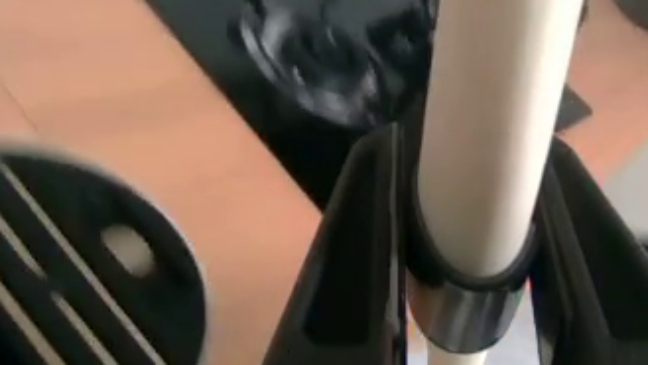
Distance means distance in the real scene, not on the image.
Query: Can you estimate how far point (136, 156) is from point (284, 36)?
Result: about 0.265 meters
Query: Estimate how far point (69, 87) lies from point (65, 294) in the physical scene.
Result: about 0.373 meters
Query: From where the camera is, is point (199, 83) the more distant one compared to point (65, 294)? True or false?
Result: true
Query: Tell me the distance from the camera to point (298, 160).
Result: about 0.652 meters
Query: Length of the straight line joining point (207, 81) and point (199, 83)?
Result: about 0.011 meters
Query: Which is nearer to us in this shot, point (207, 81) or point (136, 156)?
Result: point (136, 156)
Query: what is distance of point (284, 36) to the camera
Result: about 0.746 meters
